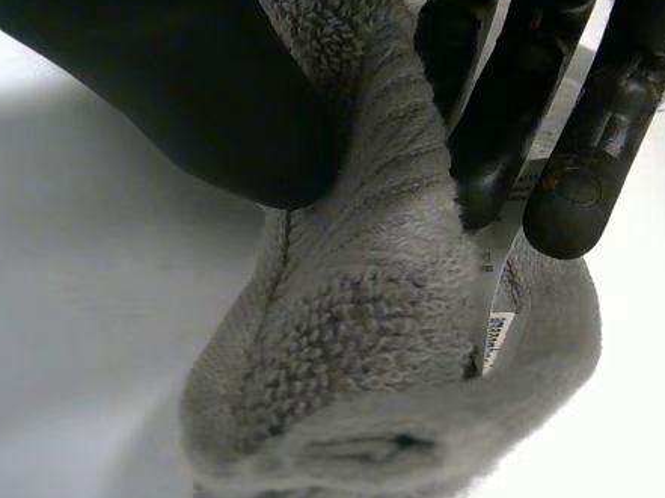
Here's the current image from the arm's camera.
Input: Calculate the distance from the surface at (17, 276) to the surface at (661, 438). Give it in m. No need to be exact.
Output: The surface at (17, 276) and the surface at (661, 438) sit about 0.27m from each other.
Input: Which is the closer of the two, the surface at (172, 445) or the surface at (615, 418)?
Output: Out of the surface at (172, 445) and the surface at (615, 418), closest to the camera is the surface at (172, 445).
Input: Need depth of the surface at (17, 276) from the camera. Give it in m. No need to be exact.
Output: The distance between the lens and the surface at (17, 276) is 0.13m.
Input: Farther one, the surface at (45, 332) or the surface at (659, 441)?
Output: Of the two, the surface at (45, 332) and the surface at (659, 441), the farther is the surface at (659, 441).
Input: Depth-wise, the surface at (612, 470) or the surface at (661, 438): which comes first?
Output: Weighing the surface at (612, 470) against the surface at (661, 438) for camera distance, the nearer is the surface at (612, 470).
